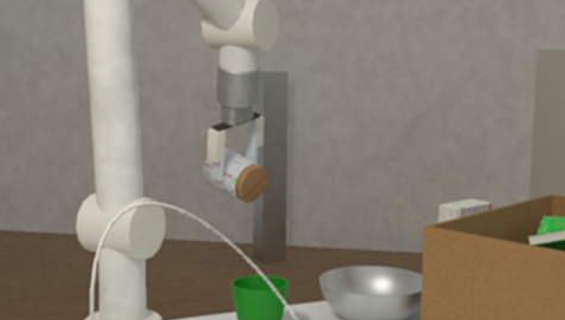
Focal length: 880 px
the cup at pixel (259, 307) depth estimate (metres) ... 1.28
the bowl at pixel (372, 285) range from camera (metres) ... 1.49
camera-to-jar at pixel (238, 177) distance (metres) ... 1.50
